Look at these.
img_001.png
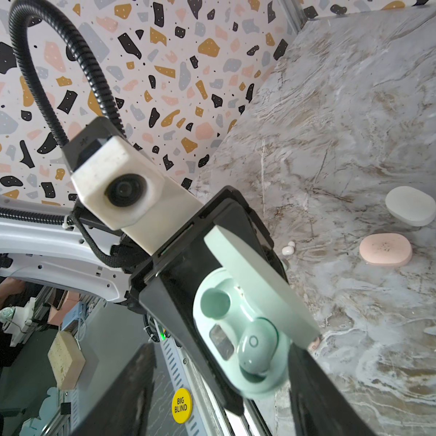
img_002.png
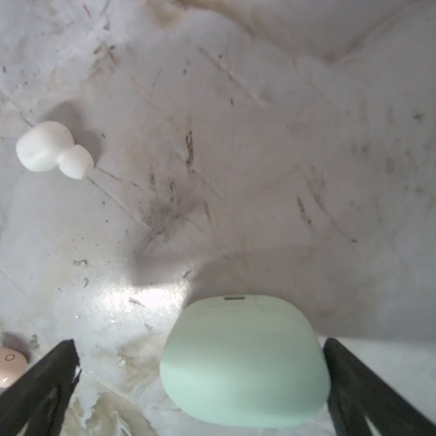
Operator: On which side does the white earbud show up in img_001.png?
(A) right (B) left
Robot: (A) right
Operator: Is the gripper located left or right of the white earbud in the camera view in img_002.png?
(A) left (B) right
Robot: (B) right
